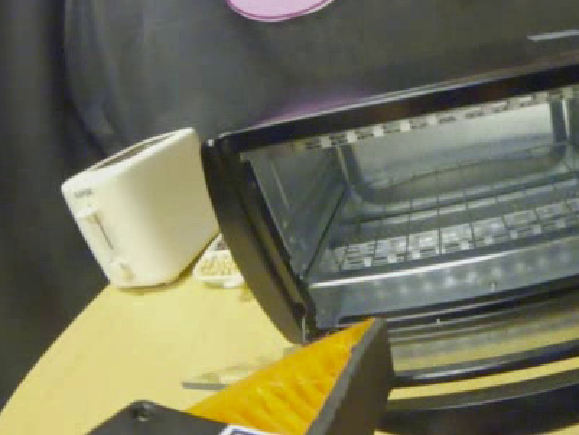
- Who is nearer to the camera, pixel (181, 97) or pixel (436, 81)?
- pixel (436, 81)
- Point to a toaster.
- (142, 207)
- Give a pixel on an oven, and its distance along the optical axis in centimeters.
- (474, 188), 41.2 centimeters
